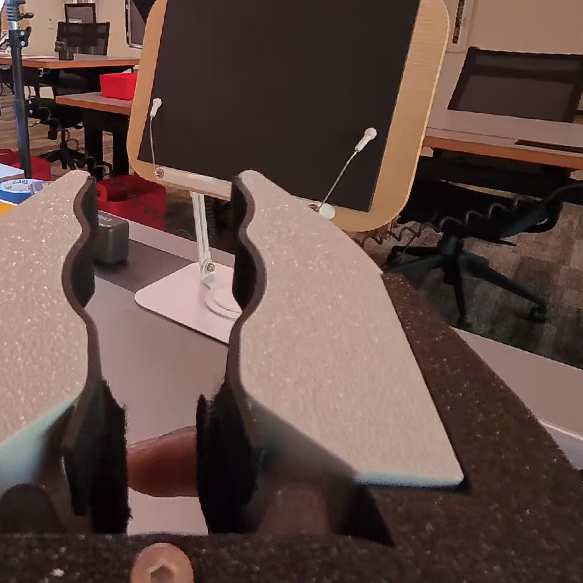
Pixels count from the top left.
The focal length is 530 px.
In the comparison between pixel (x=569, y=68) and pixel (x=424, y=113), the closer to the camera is pixel (x=424, y=113).
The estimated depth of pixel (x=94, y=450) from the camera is 7.8 centimeters.
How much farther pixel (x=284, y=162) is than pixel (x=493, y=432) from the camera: 46.5 centimeters.
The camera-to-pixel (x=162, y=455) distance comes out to 11.0 centimeters.
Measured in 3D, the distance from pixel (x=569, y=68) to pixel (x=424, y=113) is 203.4 centimeters.
